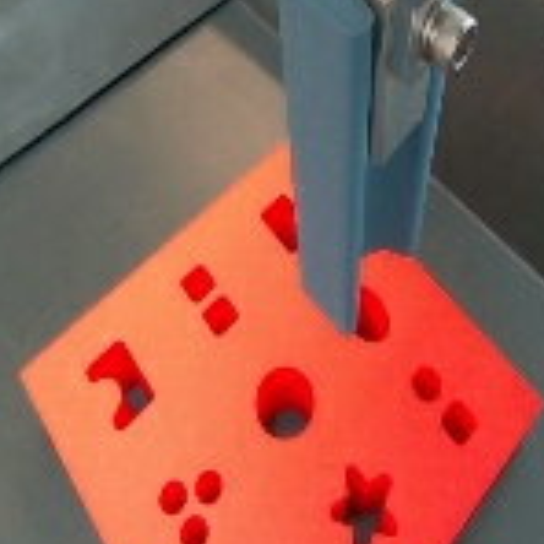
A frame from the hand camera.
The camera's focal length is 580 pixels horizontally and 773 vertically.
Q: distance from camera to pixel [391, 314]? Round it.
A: 15in.
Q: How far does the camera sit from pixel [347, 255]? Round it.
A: 6in.
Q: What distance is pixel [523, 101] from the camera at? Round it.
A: 15in.
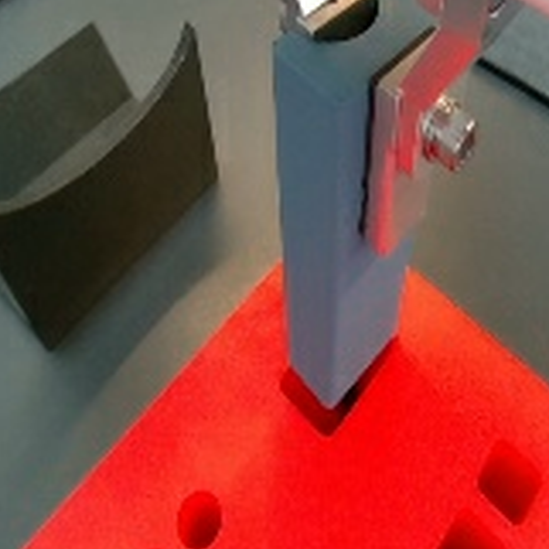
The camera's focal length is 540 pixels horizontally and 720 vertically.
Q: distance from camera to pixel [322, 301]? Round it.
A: 6in.
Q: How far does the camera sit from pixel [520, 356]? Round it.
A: 10in.
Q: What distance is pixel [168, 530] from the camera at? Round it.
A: 7in.
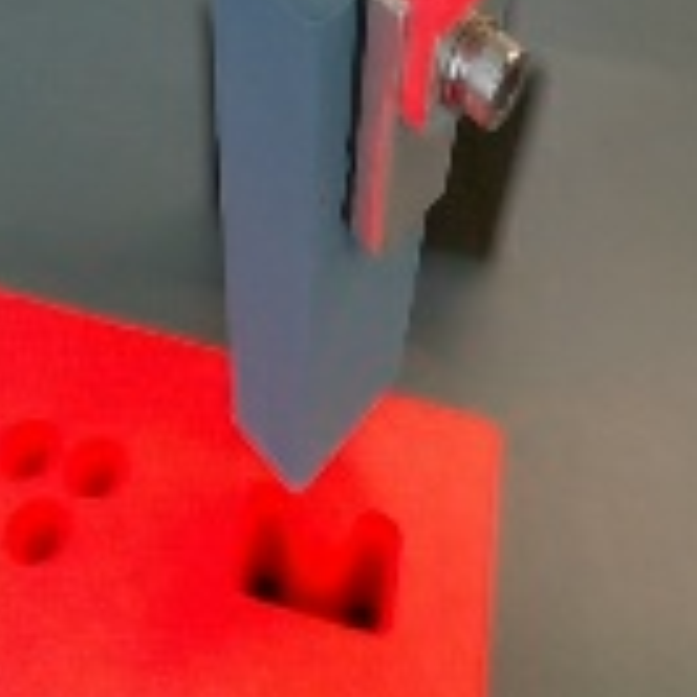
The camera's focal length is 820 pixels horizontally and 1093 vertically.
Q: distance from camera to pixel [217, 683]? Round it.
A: 8in.
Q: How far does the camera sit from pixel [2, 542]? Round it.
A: 8in.
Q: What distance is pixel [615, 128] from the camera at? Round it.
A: 15in.
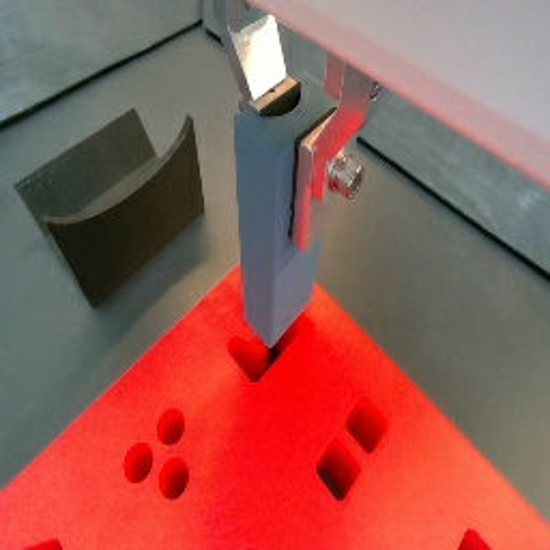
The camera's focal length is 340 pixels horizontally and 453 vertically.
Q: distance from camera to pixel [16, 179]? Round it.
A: 13in.
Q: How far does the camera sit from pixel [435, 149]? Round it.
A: 13in.
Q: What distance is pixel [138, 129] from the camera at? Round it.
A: 13in.
